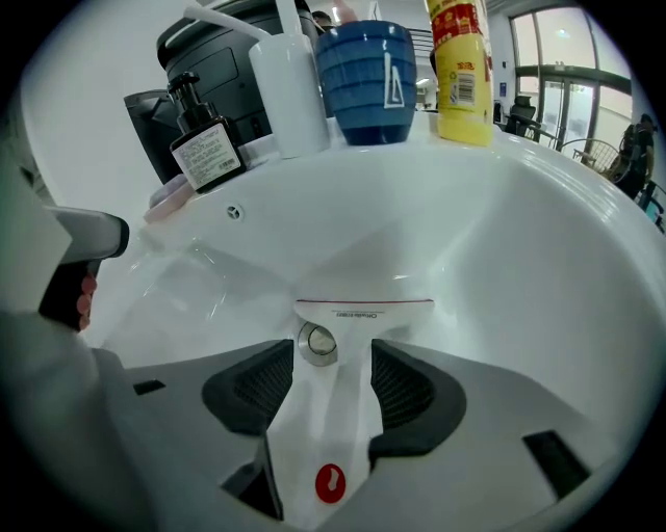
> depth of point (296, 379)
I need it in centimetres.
15.1 centimetres
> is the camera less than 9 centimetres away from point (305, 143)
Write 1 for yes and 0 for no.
0
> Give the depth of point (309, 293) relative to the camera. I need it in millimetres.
196 millimetres
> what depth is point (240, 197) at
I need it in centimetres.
14.8 centimetres
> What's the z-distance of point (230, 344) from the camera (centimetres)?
17.8 centimetres
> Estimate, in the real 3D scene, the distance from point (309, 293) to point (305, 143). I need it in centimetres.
16.5 centimetres
